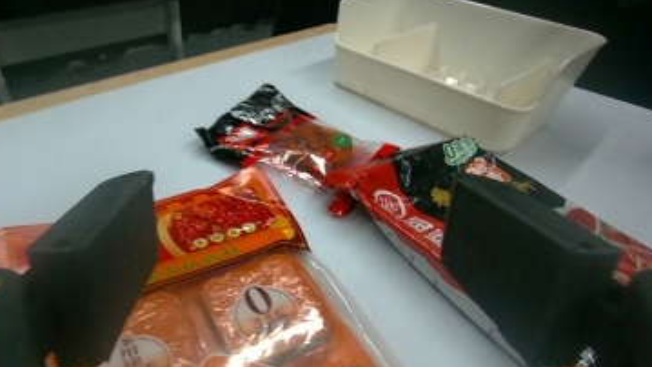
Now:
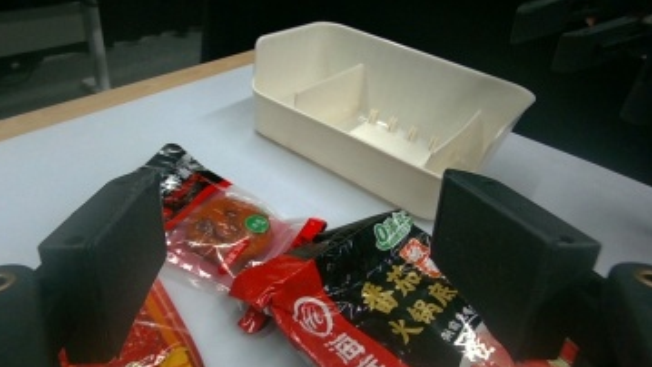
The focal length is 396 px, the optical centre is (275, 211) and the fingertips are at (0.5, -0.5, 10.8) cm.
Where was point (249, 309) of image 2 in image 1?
[339, 194]
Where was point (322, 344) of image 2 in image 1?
[399, 220]
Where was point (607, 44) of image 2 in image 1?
out of view
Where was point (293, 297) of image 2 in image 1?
[374, 187]
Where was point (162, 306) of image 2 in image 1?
[268, 191]
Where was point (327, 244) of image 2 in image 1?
[402, 156]
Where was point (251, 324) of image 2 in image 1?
[339, 210]
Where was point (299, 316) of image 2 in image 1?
[379, 202]
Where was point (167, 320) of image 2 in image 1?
[272, 201]
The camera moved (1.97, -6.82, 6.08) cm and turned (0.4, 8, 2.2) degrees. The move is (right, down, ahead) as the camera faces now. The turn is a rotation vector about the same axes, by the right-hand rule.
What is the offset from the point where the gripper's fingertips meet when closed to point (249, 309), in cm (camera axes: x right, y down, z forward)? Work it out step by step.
In image 1: (339, 194)
Lens distortion: small
With the camera's turn undone = (339, 194) rotated by (-0.4, -8, -2.2) degrees = (283, 196)
Parallax in y = 196 − 309 = -113 px
Pixels from centre = 196 − 211 = -15 px
Depth = (focal length × move down − pixels from centre × move ahead) ÷ parallax = (396 × (-6.82) − (-15) × 6.08) ÷ (-113) = (-2700.72 − (-91.2)) ÷ (-113) = -2609.52 ÷ (-113) = 23.1 cm
Right of the camera = (x − centre x) × depth ÷ focal length = (249 − 275) × 23.1 ÷ 396 = -1.5 cm
Down from the camera = (y − centre y) × depth ÷ focal length = (309 − 211) × 23.1 ÷ 396 = 5.7 cm
From the fingertips = (right, down, depth) − fingertips = (-1.5, 5.7, 23.1) − (0.5, -0.5, 10.8) = (-2.0, 6.2, 12.3) cm
If I closed now, would that point be between the fingertips? no
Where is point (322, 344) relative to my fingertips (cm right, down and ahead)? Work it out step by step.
In image 1: (399, 220)
Lens distortion: small
With the camera's turn undone = (399, 220) rotated by (-0.4, -8, -2.2) degrees = (341, 219)
Parallax in y = 219 − 344 = -125 px
Pixels from centre = 219 − 211 = 8 px
Depth = (focal length × move down − pixels from centre × move ahead) ÷ parallax = (396 × (-6.82) − 8 × 6.08) ÷ (-125) = (-2700.72 − 48.64) ÷ (-125) = -2749.36 ÷ (-125) = 22.0 cm
Right of the camera = (x − centre x) × depth ÷ focal length = (322 − 275) × 22.0 ÷ 396 = 2.6 cm
Down from the camera = (y − centre y) × depth ÷ focal length = (344 − 211) × 22.0 ÷ 396 = 7.4 cm
From the fingertips = (right, down, depth) − fingertips = (2.6, 7.4, 22.0) − (0.5, -0.5, 10.8) = (2.1, 7.9, 11.2) cm
If I closed now, would that point be between the fingertips? no
